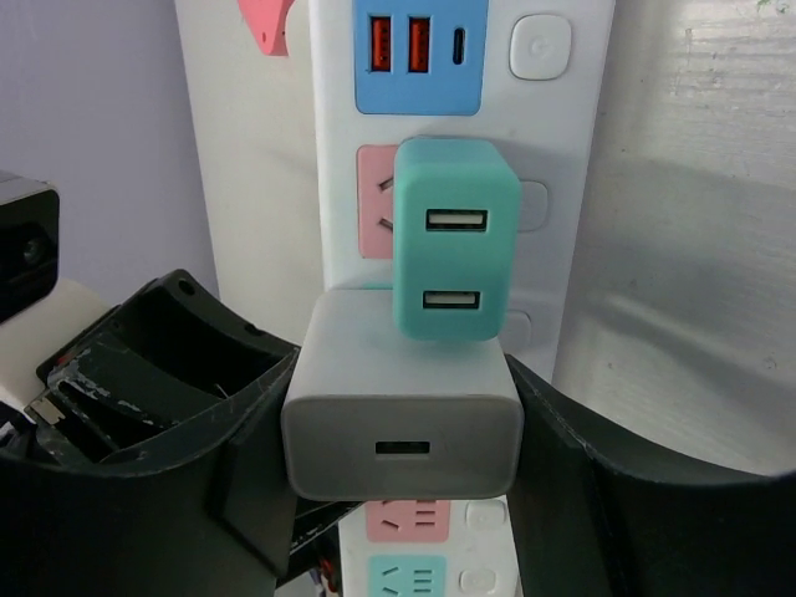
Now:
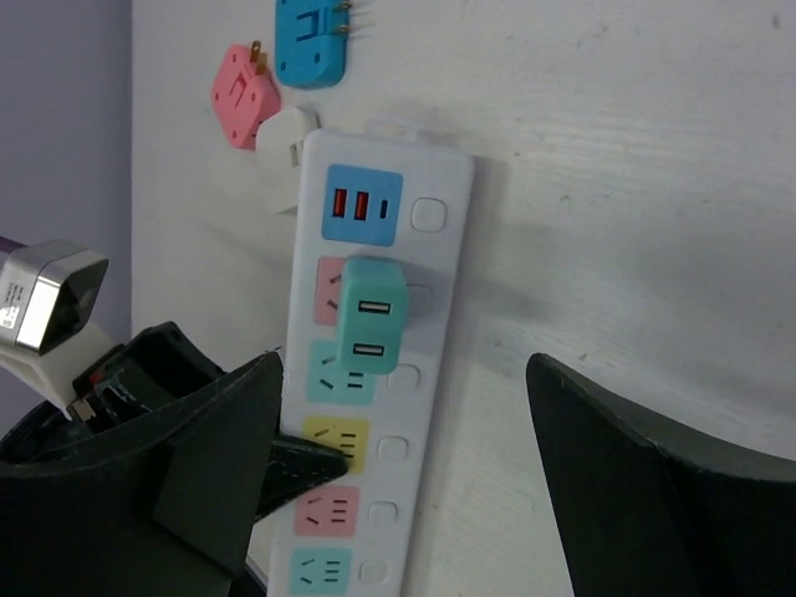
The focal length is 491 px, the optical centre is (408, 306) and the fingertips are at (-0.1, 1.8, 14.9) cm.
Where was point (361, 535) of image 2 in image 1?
[457, 540]
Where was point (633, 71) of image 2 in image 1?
out of view
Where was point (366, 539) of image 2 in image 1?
[464, 544]
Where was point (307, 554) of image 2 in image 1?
[388, 562]
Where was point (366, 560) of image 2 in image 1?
[466, 568]
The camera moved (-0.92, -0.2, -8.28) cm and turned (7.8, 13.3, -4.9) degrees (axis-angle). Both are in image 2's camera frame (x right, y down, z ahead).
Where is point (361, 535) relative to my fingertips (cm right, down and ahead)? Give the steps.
In image 1: (457, 540)
Lens distortion: small
Without the rotation = (457, 540) rotated by (-7.8, -13.3, 4.9) degrees = (317, 630)
Shift in y = 630 - 535 = 95 px
Pixels from centre = 630 - 306 = 324 px
Depth = (focal length * move down - pixels from centre * move ahead) / shift = (491 * (-0.2) - 324 * (-8.28)) / 95 = (-98.2 - (-2682.72)) / 95 = 2584.52 / 95 = 27.2 cm
Right of the camera = (x - centre x) * depth / focal length = (361 - 408) * 27.2 / 491 = -2.6 cm
Down from the camera = (y - centre y) * depth / focal length = (535 - 306) * 27.2 / 491 = 12.7 cm
From the fingertips = (right, down, depth) - fingertips = (-2.6, 12.7, 27.2) - (-0.1, 1.8, 14.9) = (-2.5, 10.9, 12.3) cm
Between the fingers? no
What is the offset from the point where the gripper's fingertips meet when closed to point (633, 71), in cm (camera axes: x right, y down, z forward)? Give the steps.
In image 1: out of view, so can't triangulate
Estimated depth ≈ 19.0 cm
Right of the camera ≈ 8.9 cm
Down from the camera ≈ -9.2 cm
From the fingertips = (right, down, depth) - fingertips = (8.9, -9.2, 19.0) - (-0.1, 1.8, 14.9) = (9.0, -11.0, 4.1) cm
Between the fingers? no
